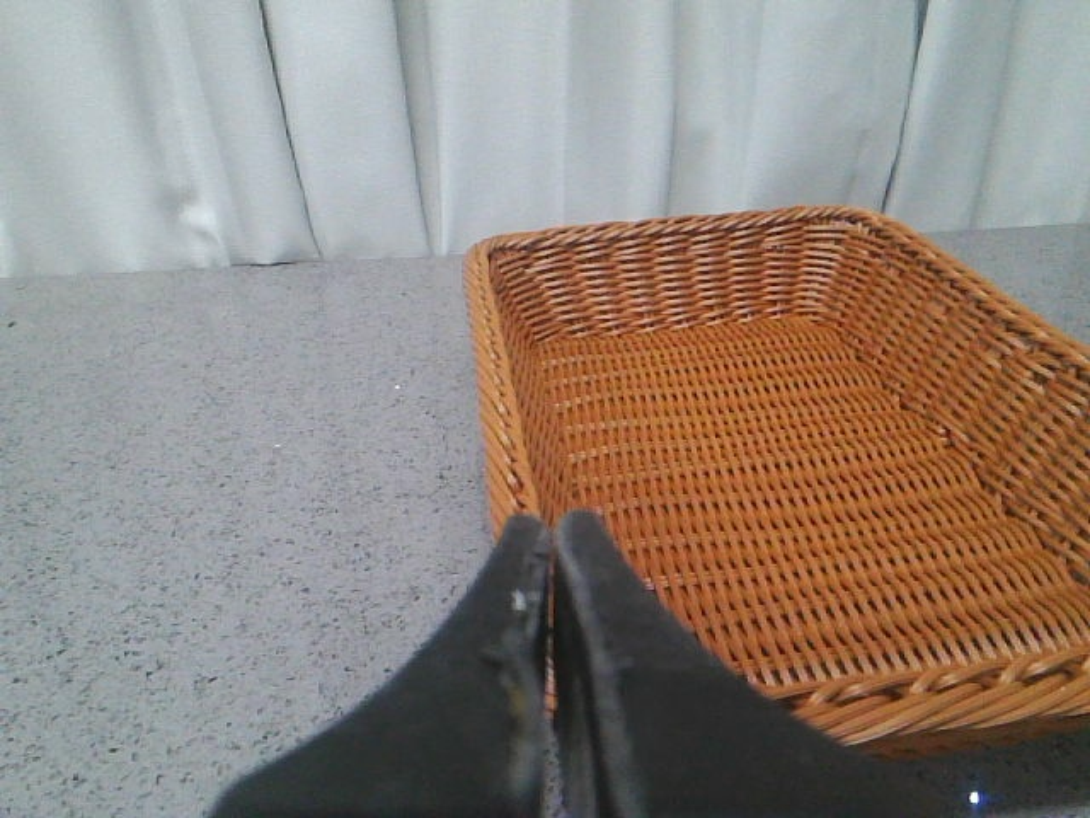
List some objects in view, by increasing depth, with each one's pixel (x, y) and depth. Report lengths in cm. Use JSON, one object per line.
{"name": "brown wicker basket", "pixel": [852, 464], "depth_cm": 36.2}
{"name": "white curtain", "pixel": [135, 133], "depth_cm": 55.7}

